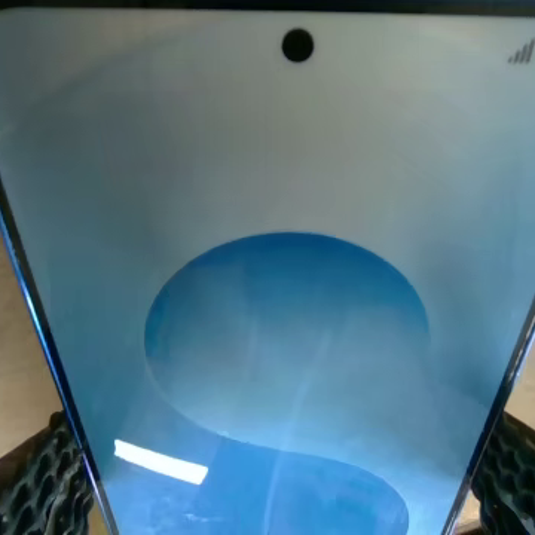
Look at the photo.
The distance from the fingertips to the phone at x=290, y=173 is 6 centimetres.
